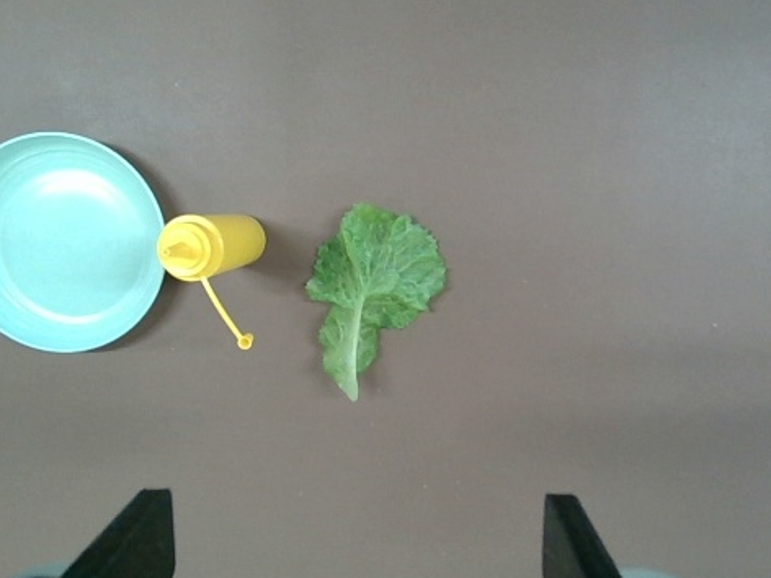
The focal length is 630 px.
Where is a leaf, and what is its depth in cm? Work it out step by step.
Pixel: (378, 268)
Edges: (321, 343), (417, 223)
Apparent size = √((417 - 321)² + (343 - 223)²) = 154 px
True size ≈ 14.2 cm
Distance = focal length · true size / apparent size = 630 · 14.2 / 154 = 58.1 cm
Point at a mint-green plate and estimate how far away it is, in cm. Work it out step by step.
Pixel: (54, 219)
Edges: (56, 133), (56, 351)
Apparent size = 351 - 133 = 218 px
True size ≈ 19.8 cm
Distance = focal length · true size / apparent size = 630 · 19.8 / 218 = 57.2 cm
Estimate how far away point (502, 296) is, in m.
0.589
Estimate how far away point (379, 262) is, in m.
0.572
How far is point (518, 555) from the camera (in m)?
0.619
